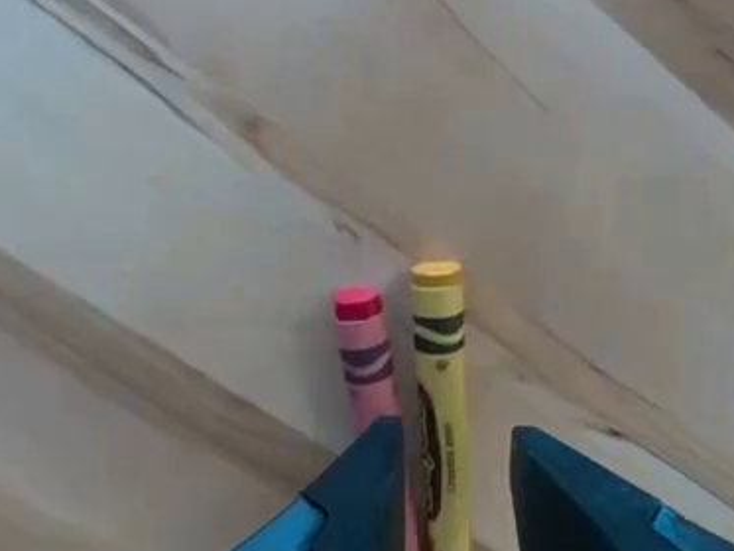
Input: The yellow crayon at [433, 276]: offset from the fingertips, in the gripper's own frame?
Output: left: 0.7 cm, up: 2.9 cm, forward: 0.5 cm
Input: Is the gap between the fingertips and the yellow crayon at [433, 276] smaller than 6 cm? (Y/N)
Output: Y
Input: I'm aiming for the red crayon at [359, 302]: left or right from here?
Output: left
